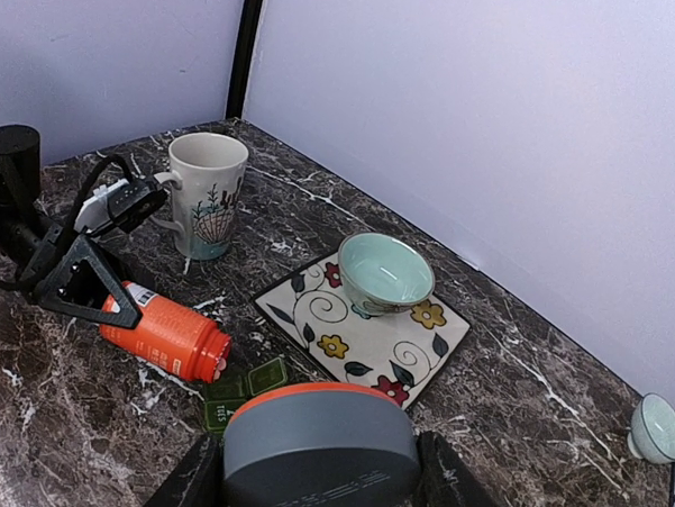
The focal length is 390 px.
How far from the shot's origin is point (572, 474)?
354 mm

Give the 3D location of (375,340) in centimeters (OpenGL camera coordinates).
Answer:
(4.4, -10.0, -43.6)

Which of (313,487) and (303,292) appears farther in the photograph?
(303,292)

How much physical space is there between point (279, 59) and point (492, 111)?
0.466 metres

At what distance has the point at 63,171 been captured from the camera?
20.56 inches

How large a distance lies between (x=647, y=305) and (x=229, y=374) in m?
0.618

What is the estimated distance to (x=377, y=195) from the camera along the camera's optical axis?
732 mm

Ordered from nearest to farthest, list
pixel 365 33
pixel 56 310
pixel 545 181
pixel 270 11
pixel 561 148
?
pixel 56 310
pixel 561 148
pixel 545 181
pixel 365 33
pixel 270 11

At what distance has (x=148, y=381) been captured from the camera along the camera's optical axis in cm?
32.3

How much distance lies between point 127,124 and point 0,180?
0.512 metres

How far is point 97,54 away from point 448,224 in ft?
2.320

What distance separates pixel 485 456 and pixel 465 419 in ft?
0.163

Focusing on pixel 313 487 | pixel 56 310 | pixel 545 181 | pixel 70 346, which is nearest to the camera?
pixel 313 487

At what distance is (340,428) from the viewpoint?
77mm

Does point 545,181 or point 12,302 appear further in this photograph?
point 545,181

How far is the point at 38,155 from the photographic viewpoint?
10.01 inches

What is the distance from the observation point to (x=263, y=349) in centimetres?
39.5

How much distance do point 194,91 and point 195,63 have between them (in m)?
0.068

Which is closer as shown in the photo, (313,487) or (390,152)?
(313,487)

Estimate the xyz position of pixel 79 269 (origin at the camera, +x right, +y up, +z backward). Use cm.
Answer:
(-19.5, -1.1, -24.5)

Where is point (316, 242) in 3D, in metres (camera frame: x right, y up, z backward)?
(-0.031, 0.016, -0.558)

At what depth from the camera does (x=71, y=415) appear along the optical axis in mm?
267

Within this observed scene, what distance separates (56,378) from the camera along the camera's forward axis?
286 mm
